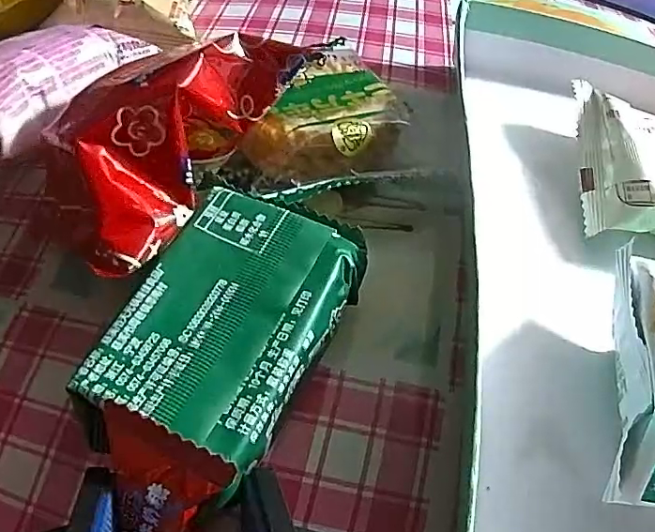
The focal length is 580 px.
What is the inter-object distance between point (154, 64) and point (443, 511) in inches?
5.15

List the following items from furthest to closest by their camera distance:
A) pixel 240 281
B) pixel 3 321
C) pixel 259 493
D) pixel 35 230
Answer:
pixel 35 230
pixel 3 321
pixel 240 281
pixel 259 493

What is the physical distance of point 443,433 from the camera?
139 millimetres

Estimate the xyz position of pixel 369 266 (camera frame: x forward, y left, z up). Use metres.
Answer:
(0.169, -0.012, 0.000)

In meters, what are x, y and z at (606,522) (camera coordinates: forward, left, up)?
(0.124, -0.075, -0.060)

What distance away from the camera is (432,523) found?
0.411ft

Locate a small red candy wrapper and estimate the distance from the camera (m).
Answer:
[164,517], 0.104 m

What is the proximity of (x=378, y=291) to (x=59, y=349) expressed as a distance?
9.2 centimetres

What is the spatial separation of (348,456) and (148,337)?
0.183ft

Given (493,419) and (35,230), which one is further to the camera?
(35,230)

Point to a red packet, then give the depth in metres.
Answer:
(155, 160), 0.132 metres

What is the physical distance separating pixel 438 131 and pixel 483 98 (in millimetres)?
30

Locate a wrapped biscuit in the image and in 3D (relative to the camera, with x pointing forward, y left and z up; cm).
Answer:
[333,123], at (17.4, -0.3, 4.4)

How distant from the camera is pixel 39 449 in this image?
0.128 meters

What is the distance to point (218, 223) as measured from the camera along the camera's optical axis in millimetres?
139

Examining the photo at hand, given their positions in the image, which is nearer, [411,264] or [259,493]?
[259,493]

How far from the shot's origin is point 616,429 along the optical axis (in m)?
0.138

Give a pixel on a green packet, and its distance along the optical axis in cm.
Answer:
(230, 320), 12.4 cm

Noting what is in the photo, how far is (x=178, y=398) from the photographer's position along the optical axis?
0.111 meters

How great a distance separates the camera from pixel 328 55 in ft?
0.651

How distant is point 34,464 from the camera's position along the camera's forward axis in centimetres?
12.5
